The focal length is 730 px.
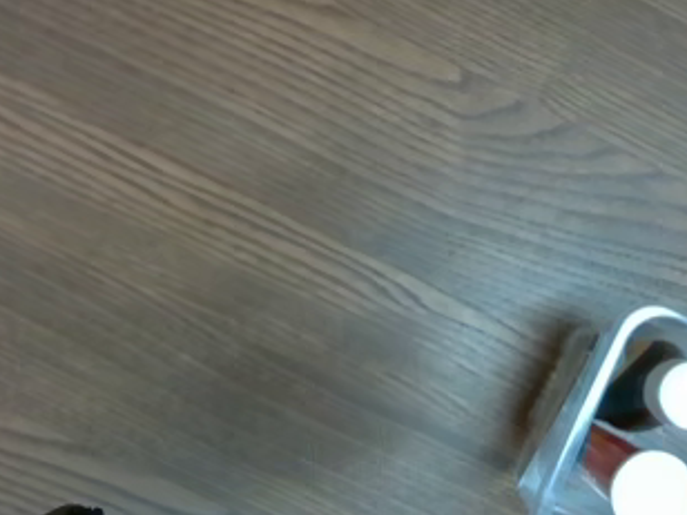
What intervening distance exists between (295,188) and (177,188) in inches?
2.55

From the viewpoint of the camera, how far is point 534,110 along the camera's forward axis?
0.419 metres

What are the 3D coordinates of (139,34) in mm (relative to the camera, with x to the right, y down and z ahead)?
(-111, -124, 430)

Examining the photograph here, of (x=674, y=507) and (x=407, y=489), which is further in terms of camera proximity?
(x=407, y=489)

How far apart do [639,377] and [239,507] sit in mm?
228

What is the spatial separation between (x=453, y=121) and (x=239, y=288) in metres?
0.155

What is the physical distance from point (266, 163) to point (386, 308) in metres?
0.106

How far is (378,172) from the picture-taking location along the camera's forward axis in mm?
419

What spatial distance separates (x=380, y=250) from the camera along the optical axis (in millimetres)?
416

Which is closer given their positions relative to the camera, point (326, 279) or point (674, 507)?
point (674, 507)

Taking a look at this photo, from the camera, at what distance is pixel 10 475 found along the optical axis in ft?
1.358

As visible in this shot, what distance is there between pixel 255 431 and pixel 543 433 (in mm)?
163

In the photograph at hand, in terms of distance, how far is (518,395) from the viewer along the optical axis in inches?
16.01

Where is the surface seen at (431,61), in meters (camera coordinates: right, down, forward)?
(0.052, -0.114, 0.424)

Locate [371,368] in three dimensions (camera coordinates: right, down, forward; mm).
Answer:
(17, 63, 411)

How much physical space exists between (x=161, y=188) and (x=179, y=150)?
0.023 m

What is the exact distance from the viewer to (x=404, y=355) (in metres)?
0.411

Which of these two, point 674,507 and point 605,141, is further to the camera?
point 605,141

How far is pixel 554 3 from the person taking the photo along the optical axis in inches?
16.69

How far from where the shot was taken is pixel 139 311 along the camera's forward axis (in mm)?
418

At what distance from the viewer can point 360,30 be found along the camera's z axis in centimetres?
42.6
